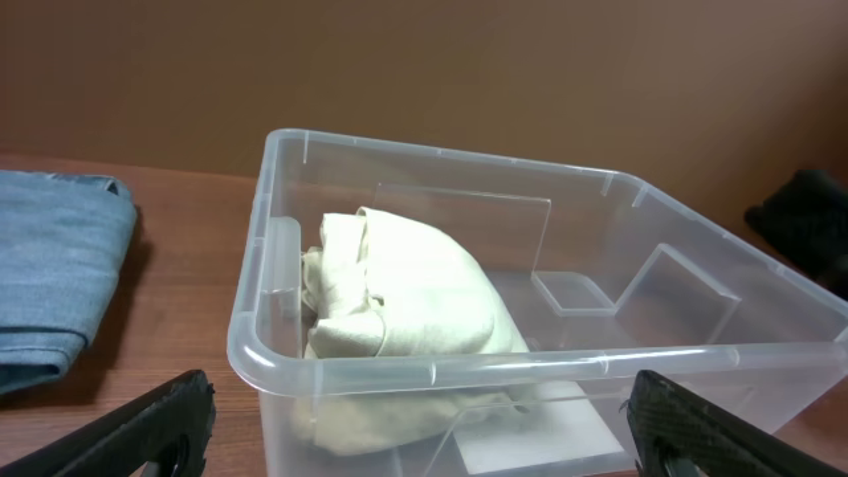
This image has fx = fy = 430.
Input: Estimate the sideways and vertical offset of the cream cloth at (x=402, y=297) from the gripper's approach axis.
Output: left by 13 mm; down by 79 mm
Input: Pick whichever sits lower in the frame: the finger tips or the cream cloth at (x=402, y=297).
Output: the finger tips
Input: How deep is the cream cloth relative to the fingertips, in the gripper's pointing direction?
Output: 156 mm
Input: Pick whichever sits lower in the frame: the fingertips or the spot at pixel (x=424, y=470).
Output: the spot at pixel (x=424, y=470)
